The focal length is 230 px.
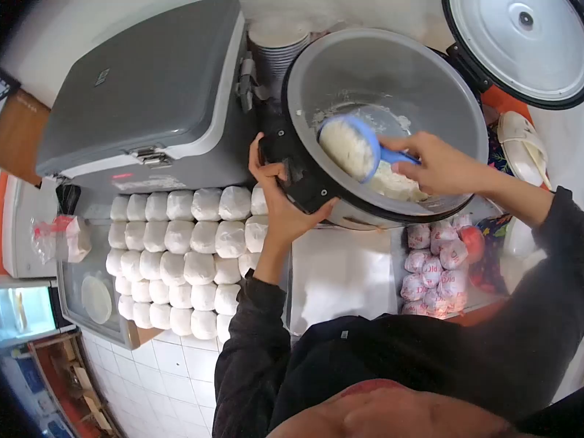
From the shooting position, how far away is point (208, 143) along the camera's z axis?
10.52 inches

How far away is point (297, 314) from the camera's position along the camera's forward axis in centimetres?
54.5

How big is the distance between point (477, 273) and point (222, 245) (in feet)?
2.302

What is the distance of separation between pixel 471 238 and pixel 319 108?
51.5 cm

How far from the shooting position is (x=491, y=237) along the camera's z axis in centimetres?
43.4

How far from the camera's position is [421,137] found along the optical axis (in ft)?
0.709

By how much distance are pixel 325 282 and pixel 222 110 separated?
454mm

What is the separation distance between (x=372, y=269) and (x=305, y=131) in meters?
0.406

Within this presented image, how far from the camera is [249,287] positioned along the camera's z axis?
359 millimetres

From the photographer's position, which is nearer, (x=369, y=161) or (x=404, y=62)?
(x=369, y=161)

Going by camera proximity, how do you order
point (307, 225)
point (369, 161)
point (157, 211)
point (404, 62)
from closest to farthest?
point (369, 161)
point (307, 225)
point (404, 62)
point (157, 211)

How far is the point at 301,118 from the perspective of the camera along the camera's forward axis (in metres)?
0.283

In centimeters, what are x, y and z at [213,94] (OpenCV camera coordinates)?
(-10.2, -15.4, 23.8)

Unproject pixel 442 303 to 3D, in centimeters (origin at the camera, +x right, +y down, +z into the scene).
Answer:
(38.0, 22.4, 45.3)

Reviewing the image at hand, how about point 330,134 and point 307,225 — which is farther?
point 307,225

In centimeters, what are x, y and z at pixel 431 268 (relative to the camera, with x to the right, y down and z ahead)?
(34.7, 12.7, 47.8)

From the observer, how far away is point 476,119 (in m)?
0.280

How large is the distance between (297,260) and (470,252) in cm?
46.7

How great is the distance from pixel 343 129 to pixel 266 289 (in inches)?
10.31

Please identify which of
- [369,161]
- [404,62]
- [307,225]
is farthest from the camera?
[404,62]

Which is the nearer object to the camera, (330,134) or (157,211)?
(330,134)

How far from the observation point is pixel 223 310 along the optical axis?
0.525 metres

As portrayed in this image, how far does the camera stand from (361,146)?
0.815ft
